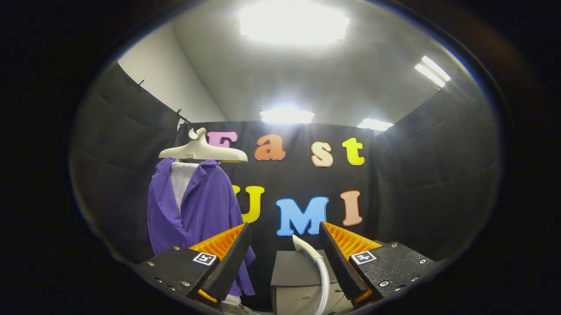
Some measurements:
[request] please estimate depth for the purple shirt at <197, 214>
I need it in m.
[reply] about 0.328 m
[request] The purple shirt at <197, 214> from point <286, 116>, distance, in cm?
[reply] about 234.3 cm
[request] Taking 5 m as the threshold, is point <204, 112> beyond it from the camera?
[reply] no
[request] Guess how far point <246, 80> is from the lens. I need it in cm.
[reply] about 189.0 cm
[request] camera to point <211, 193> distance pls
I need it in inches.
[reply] about 14.4 in
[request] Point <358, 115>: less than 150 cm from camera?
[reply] no
